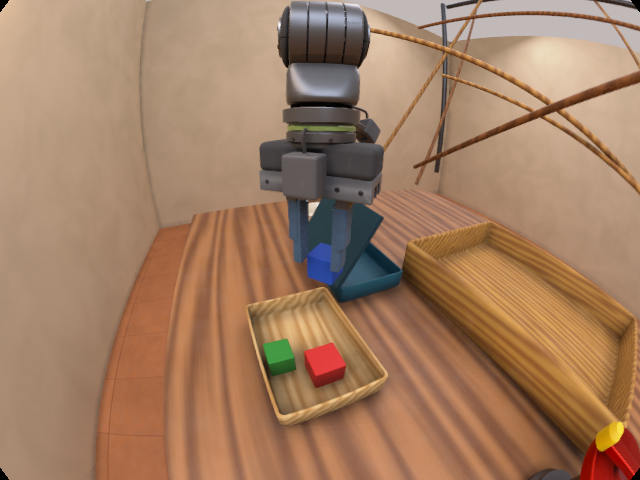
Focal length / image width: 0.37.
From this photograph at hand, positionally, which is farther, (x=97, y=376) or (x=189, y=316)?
(x=97, y=376)

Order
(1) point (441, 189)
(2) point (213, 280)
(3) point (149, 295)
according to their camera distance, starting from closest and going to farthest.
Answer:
1. (2) point (213, 280)
2. (3) point (149, 295)
3. (1) point (441, 189)

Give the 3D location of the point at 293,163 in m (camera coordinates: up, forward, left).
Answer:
(0.059, 0.177, 0.021)

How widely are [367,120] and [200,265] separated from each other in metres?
0.43

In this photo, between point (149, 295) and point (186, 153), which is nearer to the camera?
point (149, 295)

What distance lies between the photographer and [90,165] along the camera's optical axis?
0.92m

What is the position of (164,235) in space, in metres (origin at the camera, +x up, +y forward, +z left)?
(0.049, 2.177, 1.680)

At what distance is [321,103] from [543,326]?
493 mm

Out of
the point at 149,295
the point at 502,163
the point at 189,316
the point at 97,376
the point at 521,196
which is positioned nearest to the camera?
the point at 189,316

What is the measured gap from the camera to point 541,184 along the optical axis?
193.7 centimetres

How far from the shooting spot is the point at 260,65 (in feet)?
6.42

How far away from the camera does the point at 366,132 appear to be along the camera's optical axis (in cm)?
24.7

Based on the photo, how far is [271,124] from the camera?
2.32 m

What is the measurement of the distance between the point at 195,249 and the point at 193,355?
1.036 feet

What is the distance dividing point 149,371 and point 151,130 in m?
2.23

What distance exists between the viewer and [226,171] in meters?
2.37

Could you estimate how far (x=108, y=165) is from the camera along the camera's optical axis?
1.16m

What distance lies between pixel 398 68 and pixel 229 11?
2208 millimetres

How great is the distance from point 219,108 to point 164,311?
6.485 feet

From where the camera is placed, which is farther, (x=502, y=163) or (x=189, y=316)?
(x=502, y=163)

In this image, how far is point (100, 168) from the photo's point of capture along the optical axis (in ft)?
3.45

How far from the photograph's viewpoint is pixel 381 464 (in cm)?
15.7

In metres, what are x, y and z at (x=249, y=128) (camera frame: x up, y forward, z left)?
(1.186, 2.250, 0.750)
